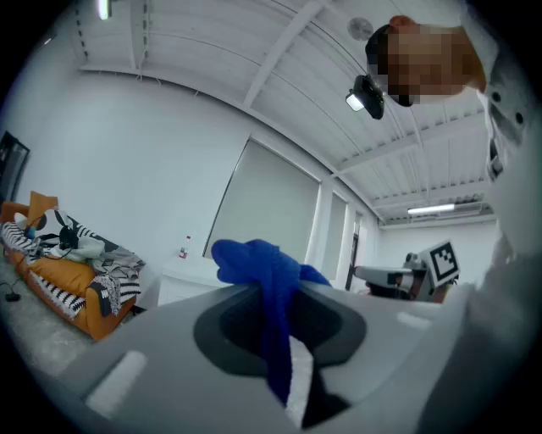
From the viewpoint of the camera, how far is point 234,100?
1266mm

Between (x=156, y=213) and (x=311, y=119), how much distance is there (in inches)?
86.89

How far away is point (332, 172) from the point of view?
2.39 metres

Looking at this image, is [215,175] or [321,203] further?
[321,203]

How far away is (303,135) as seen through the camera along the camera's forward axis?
5.953 ft

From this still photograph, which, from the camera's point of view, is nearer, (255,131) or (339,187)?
(255,131)

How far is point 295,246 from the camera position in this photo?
1.98m

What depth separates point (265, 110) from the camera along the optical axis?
152.3 centimetres

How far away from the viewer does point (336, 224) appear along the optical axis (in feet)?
8.48

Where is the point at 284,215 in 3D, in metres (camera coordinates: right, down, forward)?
(0.182, -0.007, 1.926)

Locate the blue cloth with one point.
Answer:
(268, 293)

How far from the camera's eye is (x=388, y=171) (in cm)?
191.2

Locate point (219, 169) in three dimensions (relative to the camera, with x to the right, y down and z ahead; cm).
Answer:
(-59.9, -52.2, 133.0)

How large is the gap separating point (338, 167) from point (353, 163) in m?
0.32

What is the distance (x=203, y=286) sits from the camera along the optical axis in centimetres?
73.0

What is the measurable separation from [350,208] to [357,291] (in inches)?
83.21

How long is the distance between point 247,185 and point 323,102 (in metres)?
1.48

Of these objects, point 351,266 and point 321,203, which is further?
point 351,266
